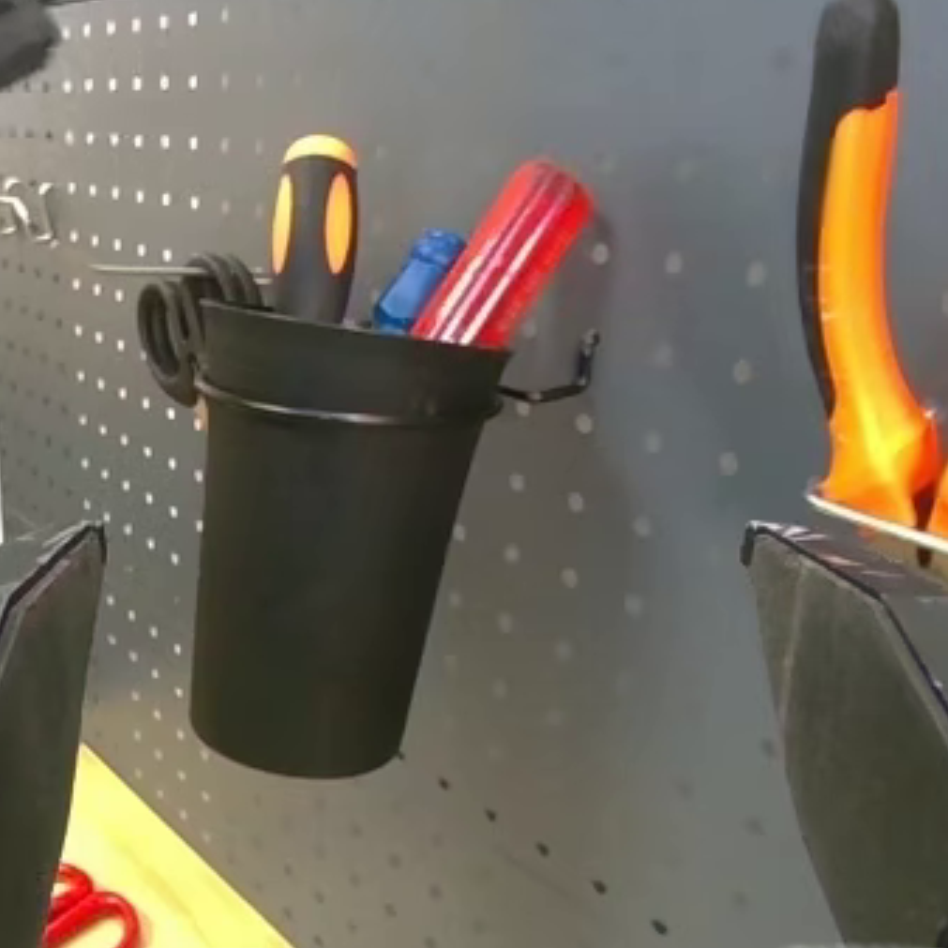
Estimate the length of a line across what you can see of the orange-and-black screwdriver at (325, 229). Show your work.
True size ≈ 2.4 cm
Endpoints: (274, 229), (355, 229)
Size in the image = 355 - 274 = 81 px
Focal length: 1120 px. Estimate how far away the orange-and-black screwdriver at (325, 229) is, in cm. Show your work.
Depth = focal length * true size / size in the image = 1120 * 2.4 / 81 = 33.2 cm
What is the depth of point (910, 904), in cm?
8.8
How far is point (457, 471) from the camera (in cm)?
28.8
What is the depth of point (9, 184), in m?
0.62
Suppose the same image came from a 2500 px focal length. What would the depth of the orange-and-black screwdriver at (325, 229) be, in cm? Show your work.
Depth = focal length * true size / size in the image = 2500 * 2.4 / 81 = 74.1 cm
